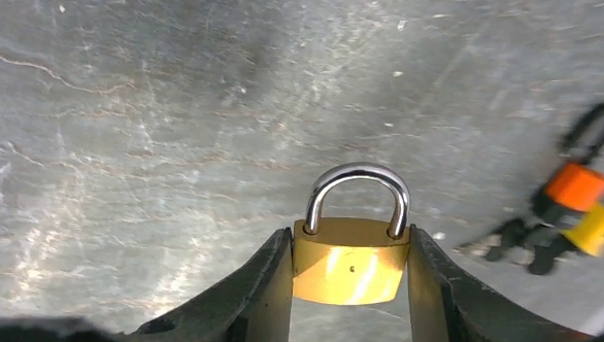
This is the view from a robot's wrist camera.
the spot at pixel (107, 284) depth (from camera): 8 in.
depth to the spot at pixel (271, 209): 8 in.
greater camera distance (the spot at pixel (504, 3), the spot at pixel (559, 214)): The spot at pixel (559, 214).
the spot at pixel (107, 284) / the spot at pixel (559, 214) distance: 11 in.
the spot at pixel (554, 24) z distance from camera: 8 in.
